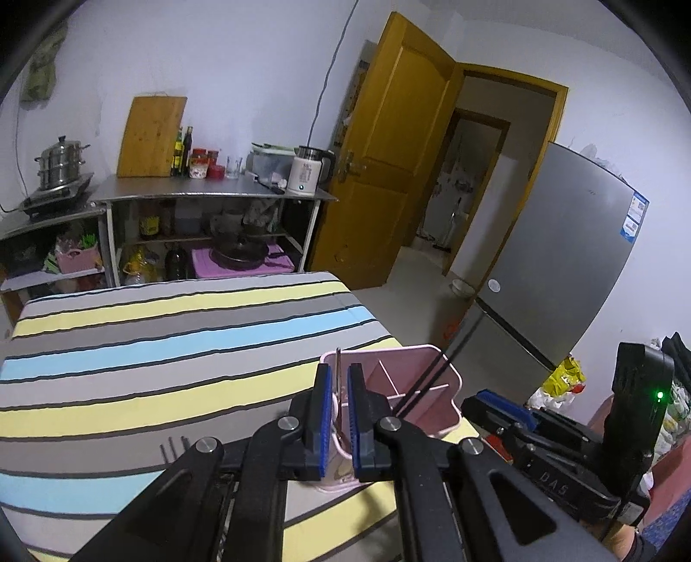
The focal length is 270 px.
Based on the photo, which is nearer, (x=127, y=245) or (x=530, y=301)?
(x=530, y=301)

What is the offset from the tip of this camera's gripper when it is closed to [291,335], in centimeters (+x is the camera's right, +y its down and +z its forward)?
(-8.5, 2.2, 31.6)

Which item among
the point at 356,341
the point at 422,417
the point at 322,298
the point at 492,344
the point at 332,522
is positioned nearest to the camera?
the point at 332,522

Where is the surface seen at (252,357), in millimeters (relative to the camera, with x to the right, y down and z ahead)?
(-134, 84, 379)

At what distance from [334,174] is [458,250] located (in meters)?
2.070

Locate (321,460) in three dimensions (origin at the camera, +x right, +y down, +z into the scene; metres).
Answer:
(-0.006, 0.047, 0.069)

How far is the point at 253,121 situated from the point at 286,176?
41.9cm

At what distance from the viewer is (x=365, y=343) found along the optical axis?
485mm

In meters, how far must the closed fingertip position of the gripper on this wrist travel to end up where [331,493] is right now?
0.216

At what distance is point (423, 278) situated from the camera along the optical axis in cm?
272.5

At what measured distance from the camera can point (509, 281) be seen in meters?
0.924

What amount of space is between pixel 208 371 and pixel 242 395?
0.205 ft

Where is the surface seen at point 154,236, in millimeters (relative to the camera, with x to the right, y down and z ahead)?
(-991, -349, 1121)

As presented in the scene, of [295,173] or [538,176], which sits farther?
[295,173]

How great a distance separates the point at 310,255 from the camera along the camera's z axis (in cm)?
164.4

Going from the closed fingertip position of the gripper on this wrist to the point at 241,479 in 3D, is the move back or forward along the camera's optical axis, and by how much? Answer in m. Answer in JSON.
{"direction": "back", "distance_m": 0.078}

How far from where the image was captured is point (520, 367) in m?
0.900

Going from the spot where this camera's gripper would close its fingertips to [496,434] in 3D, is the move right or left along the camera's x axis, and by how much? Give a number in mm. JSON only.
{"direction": "right", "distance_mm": 106}

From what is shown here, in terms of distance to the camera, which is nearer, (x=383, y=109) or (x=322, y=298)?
(x=322, y=298)

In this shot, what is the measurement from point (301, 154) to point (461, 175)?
10.495ft

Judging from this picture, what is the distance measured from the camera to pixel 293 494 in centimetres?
23.2

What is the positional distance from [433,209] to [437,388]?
12.084 feet

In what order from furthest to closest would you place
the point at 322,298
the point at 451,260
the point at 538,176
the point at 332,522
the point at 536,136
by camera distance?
the point at 451,260, the point at 536,136, the point at 538,176, the point at 322,298, the point at 332,522

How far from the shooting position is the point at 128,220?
95.3 centimetres

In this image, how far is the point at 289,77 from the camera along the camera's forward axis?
110.4 centimetres

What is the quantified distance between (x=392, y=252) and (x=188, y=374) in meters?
1.942

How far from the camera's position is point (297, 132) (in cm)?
138.1
